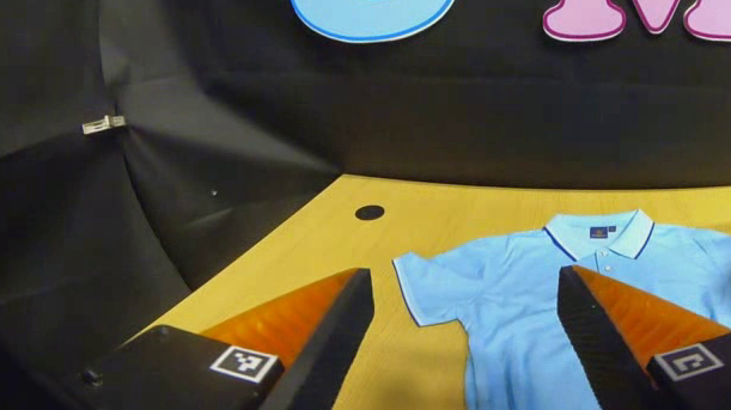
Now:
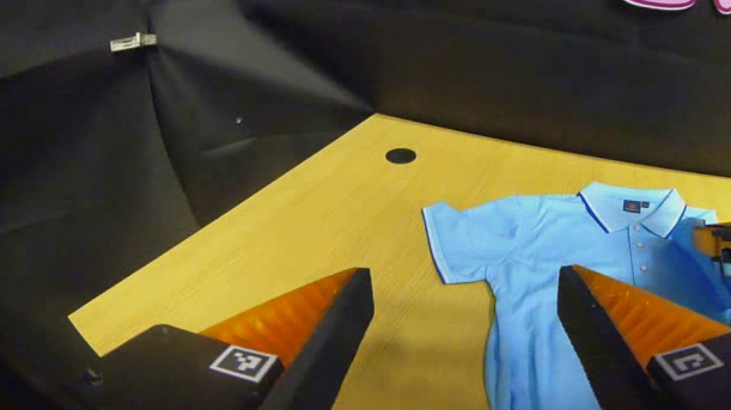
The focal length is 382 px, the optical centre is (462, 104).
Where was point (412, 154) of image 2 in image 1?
[380, 210]
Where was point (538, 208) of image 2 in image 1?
[505, 246]
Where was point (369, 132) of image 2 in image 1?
[338, 192]
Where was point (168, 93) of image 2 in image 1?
[143, 171]
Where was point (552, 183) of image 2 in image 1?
[517, 221]
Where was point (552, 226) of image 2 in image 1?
[519, 262]
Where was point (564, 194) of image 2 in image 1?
[529, 230]
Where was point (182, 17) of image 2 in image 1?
[146, 97]
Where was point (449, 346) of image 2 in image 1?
[428, 379]
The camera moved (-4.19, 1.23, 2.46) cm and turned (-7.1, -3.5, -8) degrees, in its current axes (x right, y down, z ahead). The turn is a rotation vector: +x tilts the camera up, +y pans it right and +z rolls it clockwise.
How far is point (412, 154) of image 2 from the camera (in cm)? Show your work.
In image 1: (380, 210)
Lens distortion: too large to triangulate
Depth ≈ 64.4 cm
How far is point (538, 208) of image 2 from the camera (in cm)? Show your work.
In image 1: (505, 246)
Lens distortion: too large to triangulate
Depth ≈ 51.5 cm
